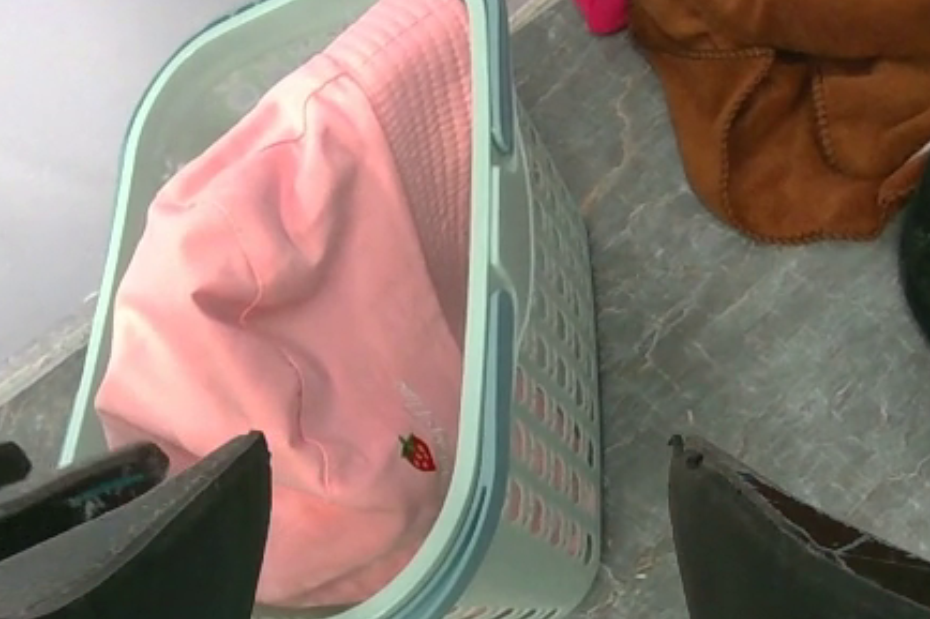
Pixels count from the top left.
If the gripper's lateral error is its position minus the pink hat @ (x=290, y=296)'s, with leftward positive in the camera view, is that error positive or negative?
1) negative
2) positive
1) negative
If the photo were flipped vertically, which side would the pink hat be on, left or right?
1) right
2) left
2) left
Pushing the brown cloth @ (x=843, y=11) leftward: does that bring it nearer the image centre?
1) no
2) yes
2) yes
